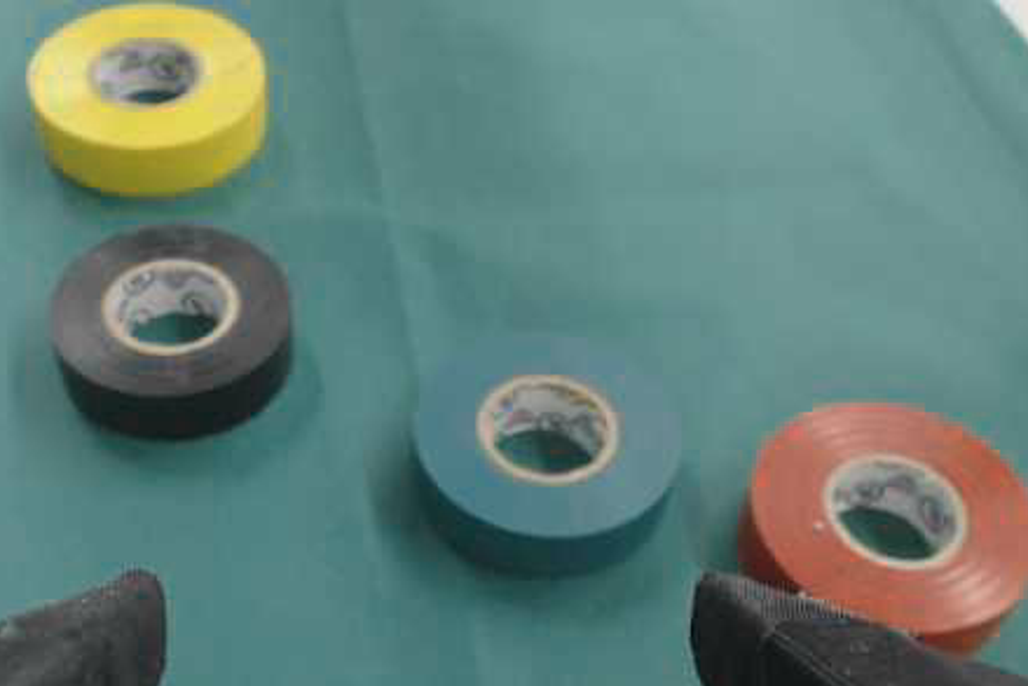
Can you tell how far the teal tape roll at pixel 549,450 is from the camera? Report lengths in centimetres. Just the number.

41.6

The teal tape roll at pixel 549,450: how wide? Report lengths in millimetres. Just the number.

68

